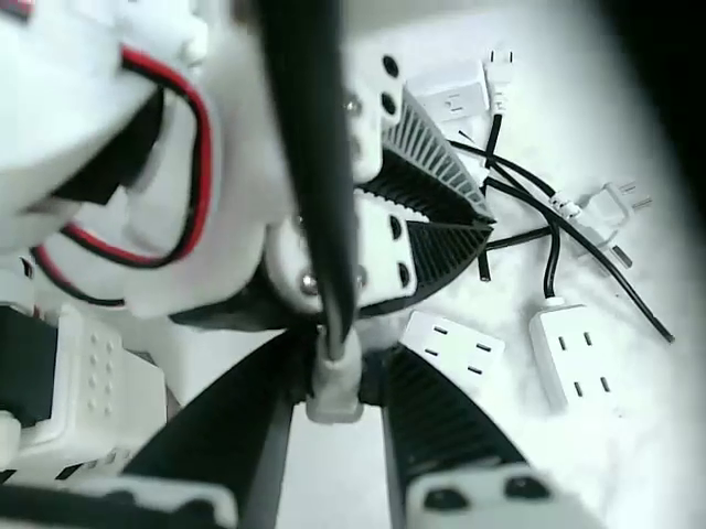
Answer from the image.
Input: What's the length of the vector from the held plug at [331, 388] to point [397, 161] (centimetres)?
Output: 6.3
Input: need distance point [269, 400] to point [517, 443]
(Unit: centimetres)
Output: 17.3
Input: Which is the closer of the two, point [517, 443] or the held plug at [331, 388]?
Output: held plug at [331, 388]
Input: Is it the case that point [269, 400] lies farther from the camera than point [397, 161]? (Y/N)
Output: N.
